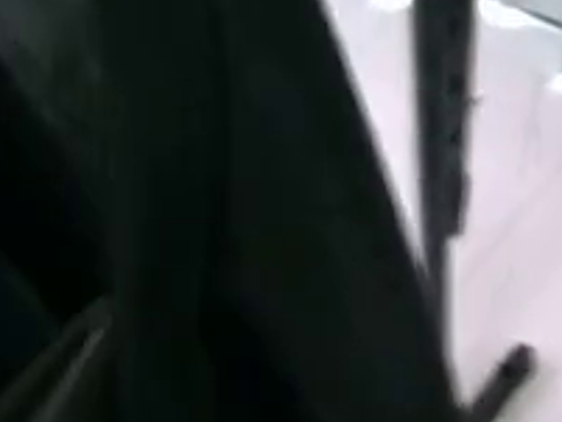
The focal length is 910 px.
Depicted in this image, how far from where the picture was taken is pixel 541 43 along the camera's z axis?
145.7cm

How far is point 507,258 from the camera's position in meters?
1.24

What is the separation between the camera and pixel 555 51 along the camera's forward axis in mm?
1441

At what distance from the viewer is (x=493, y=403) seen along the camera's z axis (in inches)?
43.09

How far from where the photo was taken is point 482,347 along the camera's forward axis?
117.0 centimetres

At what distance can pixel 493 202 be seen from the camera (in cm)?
130.0

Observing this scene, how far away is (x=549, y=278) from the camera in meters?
1.21
